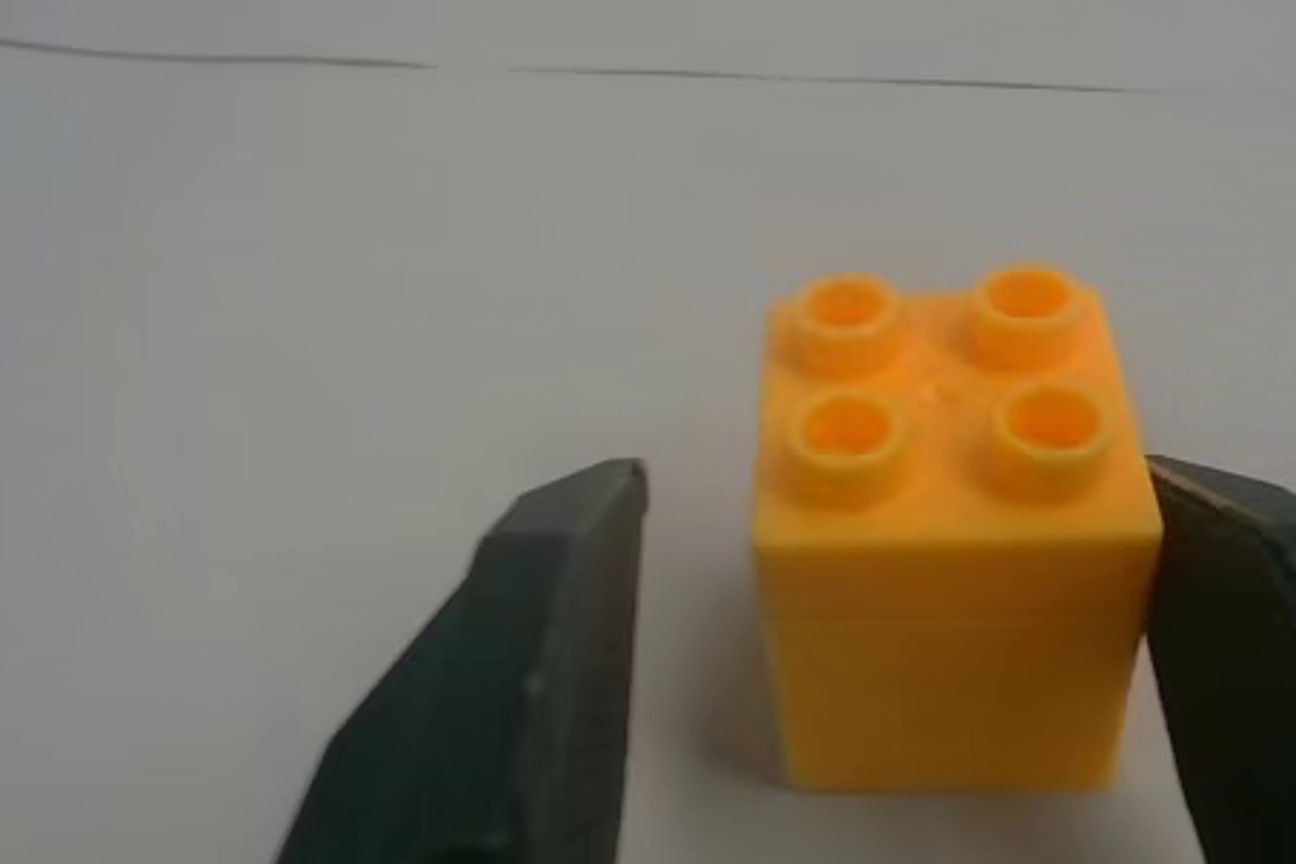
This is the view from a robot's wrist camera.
Q: How long is the orange-yellow cube in reality? [metres]
A: 0.045
